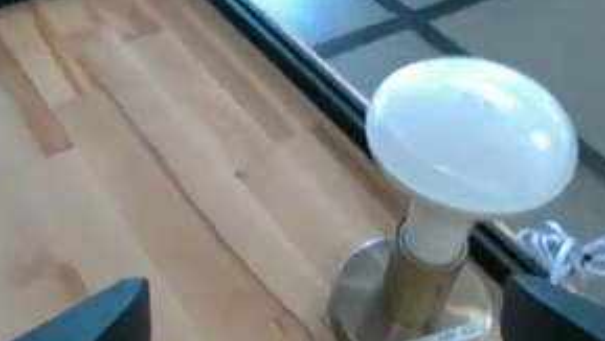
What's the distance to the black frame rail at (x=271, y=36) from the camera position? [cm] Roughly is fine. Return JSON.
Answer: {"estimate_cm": 60}
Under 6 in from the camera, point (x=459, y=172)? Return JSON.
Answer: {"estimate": false}
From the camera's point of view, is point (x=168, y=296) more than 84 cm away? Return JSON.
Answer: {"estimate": false}
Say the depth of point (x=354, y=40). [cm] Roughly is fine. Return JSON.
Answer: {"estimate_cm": 207}
